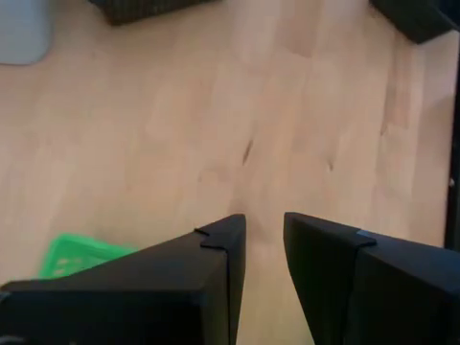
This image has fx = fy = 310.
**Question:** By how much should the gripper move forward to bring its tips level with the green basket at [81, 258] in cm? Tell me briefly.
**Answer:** I'd say 9.7 centimeters.

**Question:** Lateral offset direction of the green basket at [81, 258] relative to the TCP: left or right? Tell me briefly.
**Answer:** Left for the green basket at [81, 258].

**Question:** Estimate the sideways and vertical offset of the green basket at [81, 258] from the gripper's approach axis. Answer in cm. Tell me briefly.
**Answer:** You'd move 12.2 centimeters to the left and 7.9 centimeters down.

